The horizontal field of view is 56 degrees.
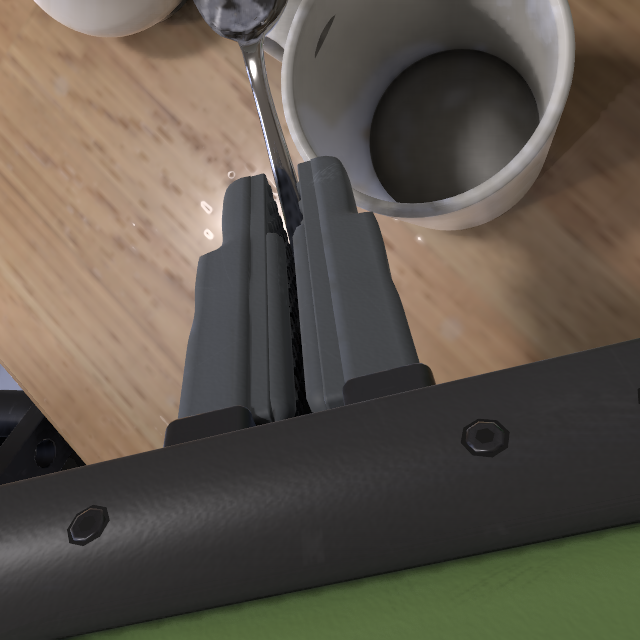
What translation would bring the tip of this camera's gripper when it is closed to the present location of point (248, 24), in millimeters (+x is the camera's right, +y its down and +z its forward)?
(-11, -45, -6)

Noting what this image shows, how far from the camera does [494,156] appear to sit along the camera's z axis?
0.798 ft

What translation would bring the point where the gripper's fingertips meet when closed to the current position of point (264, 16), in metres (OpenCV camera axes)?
(-0.007, -0.047, -0.007)

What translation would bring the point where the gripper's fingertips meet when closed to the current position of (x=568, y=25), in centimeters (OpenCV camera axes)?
(6.8, -4.8, 0.0)

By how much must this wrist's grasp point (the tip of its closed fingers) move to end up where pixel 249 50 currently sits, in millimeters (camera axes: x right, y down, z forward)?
(-10, -36, -12)

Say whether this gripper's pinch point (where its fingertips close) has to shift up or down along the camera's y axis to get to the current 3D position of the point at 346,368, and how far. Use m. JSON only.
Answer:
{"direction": "down", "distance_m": 0.033}

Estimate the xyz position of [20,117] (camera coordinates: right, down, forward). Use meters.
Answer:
(-0.159, -0.107, 0.322)

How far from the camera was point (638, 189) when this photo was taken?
0.769ft

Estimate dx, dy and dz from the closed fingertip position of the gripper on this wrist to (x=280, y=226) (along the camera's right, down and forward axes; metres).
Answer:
(-0.003, 0.004, -0.010)

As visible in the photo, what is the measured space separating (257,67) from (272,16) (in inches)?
0.55

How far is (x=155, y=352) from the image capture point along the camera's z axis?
1.010ft

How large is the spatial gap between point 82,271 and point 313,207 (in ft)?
0.751

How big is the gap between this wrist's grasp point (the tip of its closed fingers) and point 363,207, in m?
0.028

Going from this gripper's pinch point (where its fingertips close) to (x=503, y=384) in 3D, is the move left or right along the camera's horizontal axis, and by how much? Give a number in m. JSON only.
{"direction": "right", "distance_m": 0.026}

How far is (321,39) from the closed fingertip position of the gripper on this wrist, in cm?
6.9

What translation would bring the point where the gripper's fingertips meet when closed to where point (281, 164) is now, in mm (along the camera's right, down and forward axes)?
(-3, -12, -6)

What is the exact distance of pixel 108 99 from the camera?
0.305m

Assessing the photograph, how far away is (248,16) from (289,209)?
0.154 ft

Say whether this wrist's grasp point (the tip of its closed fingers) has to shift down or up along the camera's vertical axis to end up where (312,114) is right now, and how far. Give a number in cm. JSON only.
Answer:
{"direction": "up", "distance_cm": 3.9}

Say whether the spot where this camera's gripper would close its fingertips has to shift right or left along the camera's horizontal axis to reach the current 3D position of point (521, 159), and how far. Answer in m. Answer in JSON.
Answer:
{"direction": "right", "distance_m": 0.058}
